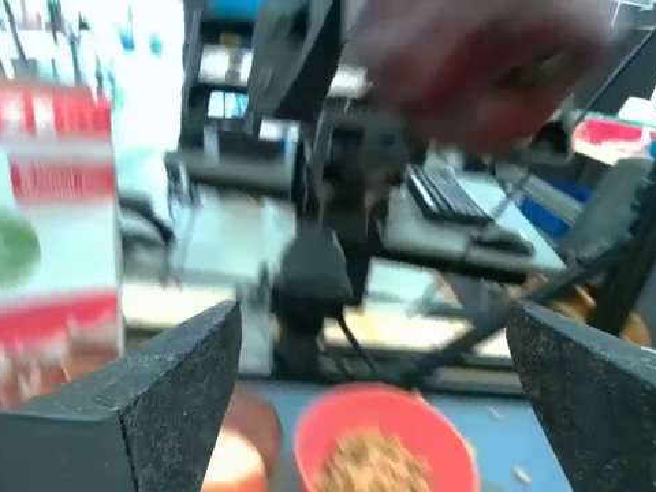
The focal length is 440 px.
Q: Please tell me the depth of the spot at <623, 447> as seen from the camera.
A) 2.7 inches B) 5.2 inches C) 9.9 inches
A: A) 2.7 inches
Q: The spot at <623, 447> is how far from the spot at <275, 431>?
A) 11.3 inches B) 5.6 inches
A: A) 11.3 inches
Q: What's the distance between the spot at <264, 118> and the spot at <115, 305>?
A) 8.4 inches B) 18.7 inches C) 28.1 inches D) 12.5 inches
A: A) 8.4 inches
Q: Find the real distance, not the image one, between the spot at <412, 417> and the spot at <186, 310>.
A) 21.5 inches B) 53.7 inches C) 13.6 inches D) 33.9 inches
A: C) 13.6 inches
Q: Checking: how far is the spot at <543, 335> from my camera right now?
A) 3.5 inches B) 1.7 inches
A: A) 3.5 inches
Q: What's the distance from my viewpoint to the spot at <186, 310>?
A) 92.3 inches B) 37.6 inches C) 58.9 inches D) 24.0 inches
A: D) 24.0 inches
